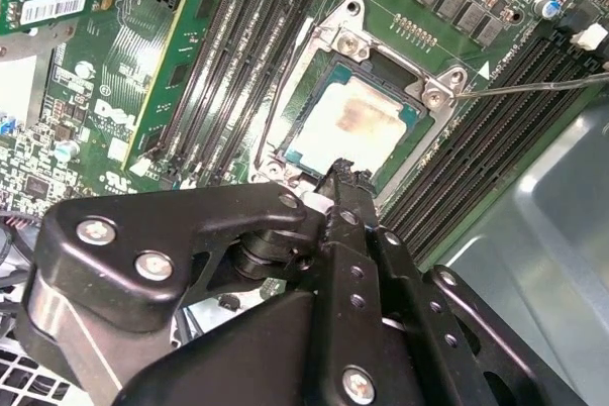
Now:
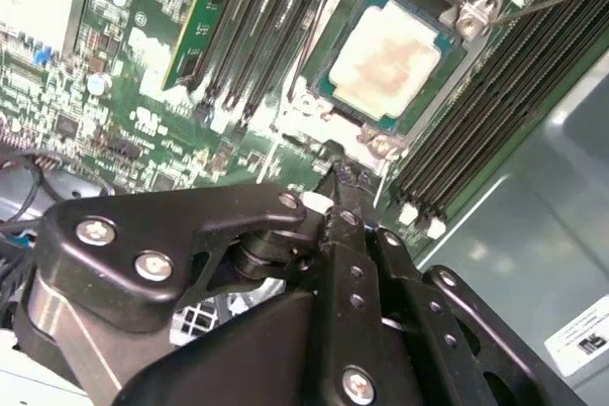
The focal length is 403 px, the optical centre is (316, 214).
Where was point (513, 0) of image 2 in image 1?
[479, 72]
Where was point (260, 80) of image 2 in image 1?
[226, 146]
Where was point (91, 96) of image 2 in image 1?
[59, 162]
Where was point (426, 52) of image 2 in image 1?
[393, 122]
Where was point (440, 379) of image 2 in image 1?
on the gripper
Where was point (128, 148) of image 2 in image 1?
hidden
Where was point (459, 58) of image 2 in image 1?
[426, 126]
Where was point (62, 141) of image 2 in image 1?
[33, 201]
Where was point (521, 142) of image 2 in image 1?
[493, 204]
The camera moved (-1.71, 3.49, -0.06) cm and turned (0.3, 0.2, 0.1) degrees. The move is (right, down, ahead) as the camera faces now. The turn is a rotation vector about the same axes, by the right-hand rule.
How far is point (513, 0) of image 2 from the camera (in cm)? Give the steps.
Match in image 1: (479, 72)
Lens distortion: small
Without the rotation = (479, 72) rotated by (-0.3, -0.2, -0.1) degrees = (477, 74)
Shift in y = 74 - 0 = 74 px
Pixels from centre = 74 - 214 = -140 px
Depth = (focal length * move down - pixels from centre * move ahead) / shift = (403 * 3.49 - (-140) * (-0.06)) / 74 = (1406.47 - 8.4) / 74 = 1398.07 / 74 = 18.9 cm
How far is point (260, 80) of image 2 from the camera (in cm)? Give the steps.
Match in image 1: (226, 146)
Lens distortion: small
Without the rotation = (226, 146) rotated by (-0.3, -0.2, -0.1) degrees = (224, 148)
Shift in y = 148 - 80 = 68 px
Pixels from centre = 148 - 214 = -66 px
Depth = (focal length * move down - pixels from centre * move ahead) / shift = (403 * 3.49 - (-66) * (-0.06)) / 68 = (1406.47 - 3.96) / 68 = 1402.51 / 68 = 20.6 cm
